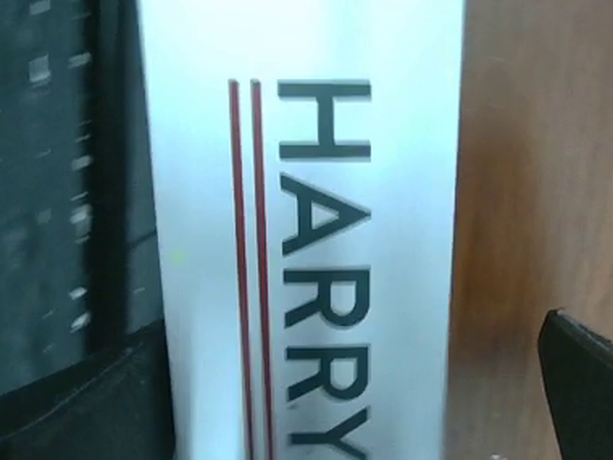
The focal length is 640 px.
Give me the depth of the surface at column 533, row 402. Seen from the camera, the surface at column 533, row 402 lies at a depth of 16 centimeters.
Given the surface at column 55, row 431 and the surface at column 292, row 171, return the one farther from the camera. Comparing the surface at column 55, row 431 with the surface at column 292, row 171, the object at greater depth is the surface at column 292, row 171.
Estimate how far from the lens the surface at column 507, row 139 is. By my estimate, the surface at column 507, row 139 is 15 centimeters from the camera.
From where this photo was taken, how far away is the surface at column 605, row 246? The distance from the camera to the surface at column 605, row 246 is 15 centimeters.
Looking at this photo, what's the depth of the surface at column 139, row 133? The image puts the surface at column 139, row 133 at a depth of 15 centimeters.
